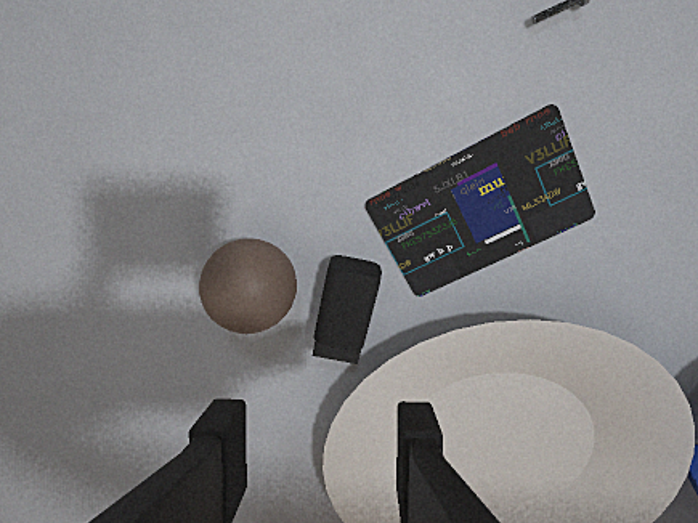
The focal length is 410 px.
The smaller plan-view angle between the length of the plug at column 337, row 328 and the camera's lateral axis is 79 deg.
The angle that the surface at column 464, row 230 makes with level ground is 0 deg.
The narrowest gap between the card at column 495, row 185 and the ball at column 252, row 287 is 39 millimetres.
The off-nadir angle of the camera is 26 deg.
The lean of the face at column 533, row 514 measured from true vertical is 69 deg.
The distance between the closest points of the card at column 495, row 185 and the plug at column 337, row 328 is 7 millimetres.
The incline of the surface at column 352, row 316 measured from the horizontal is 0 deg.
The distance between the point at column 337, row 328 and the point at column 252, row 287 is 48 millimetres.
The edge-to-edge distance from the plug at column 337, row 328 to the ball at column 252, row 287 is 12 millimetres.
